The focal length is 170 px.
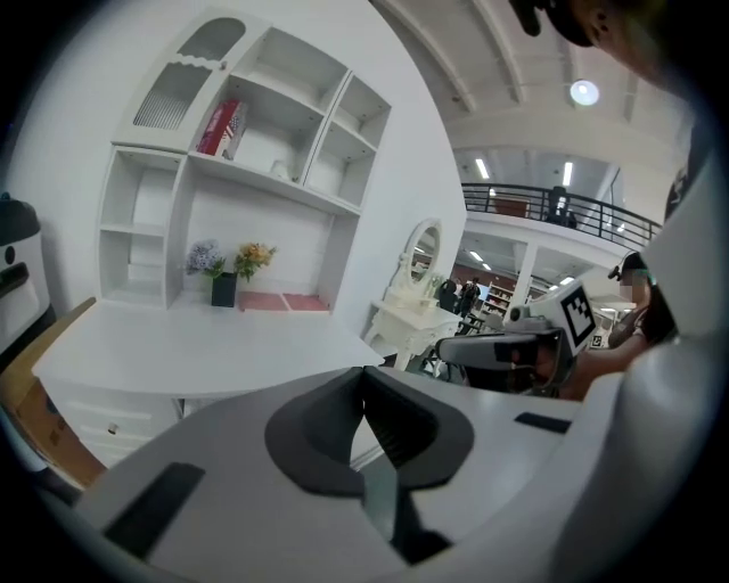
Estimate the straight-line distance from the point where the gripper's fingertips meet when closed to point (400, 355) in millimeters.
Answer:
1142

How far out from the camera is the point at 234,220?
0.63 meters

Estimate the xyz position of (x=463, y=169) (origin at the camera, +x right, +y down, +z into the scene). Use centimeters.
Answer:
(272.3, -322.1, 372.7)

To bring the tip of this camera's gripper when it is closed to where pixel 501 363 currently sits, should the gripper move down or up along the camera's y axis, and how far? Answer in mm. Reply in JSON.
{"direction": "down", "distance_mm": 21}

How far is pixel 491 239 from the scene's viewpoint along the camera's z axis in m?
3.77

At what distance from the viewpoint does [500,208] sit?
136.00 inches

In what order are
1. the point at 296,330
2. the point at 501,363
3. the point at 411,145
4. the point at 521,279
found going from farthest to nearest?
the point at 521,279 → the point at 411,145 → the point at 296,330 → the point at 501,363

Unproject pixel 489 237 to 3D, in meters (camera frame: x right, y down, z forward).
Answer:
(3.213, -1.271, 3.698)

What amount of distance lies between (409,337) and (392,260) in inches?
24.71

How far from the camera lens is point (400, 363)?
113.3 cm

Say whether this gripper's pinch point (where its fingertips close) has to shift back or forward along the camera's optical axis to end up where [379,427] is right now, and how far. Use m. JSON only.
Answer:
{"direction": "back", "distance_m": 0.022}

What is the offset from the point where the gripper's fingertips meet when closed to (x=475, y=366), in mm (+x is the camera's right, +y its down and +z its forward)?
(102, 24, 31)

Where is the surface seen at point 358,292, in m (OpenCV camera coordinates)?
(-0.033, 0.035, 1.242)

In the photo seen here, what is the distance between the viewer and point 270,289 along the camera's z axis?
33.05 inches

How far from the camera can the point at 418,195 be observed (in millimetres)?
1331

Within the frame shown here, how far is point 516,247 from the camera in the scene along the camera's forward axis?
3429 millimetres

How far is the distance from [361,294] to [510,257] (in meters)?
4.97

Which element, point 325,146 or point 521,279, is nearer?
point 325,146

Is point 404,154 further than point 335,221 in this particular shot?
Yes

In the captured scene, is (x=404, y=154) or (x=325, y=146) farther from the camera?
(x=404, y=154)

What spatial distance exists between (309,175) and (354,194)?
10.61 inches

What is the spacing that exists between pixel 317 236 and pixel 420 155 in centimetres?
115.2

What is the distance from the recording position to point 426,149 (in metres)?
1.22

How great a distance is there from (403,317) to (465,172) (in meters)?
4.92

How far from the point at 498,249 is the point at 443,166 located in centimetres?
400.4

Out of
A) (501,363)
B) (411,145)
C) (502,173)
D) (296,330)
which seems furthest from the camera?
(502,173)

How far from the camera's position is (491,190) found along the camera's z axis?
11.679 feet
